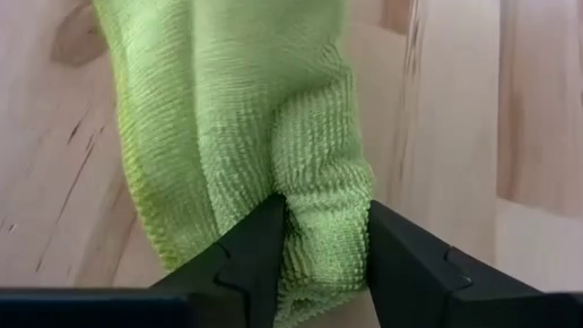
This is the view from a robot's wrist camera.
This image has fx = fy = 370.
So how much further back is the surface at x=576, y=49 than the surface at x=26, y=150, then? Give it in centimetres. Approximately 4.4 centimeters
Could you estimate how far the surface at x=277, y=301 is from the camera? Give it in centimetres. Approximately 9.4 centimeters
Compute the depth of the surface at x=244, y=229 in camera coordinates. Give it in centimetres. Approximately 8.3 centimeters
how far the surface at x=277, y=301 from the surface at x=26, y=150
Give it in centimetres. Approximately 6.8 centimeters
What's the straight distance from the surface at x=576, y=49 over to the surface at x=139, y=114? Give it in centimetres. Approximately 14.5 centimeters
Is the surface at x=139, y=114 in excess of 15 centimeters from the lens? No
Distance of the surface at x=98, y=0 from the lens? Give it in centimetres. Approximately 9.4 centimeters
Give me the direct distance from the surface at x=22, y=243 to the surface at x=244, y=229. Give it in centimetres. Approximately 4.7 centimeters
